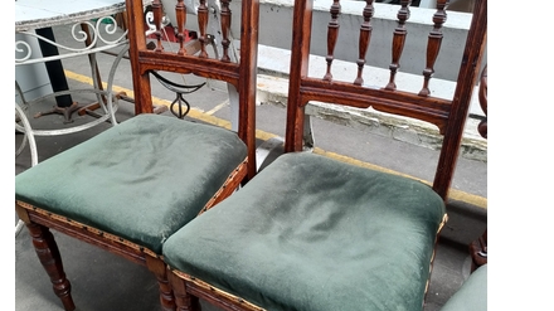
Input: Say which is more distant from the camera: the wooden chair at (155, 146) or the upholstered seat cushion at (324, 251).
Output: The wooden chair
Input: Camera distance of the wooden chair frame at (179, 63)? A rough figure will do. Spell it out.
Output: Five feet
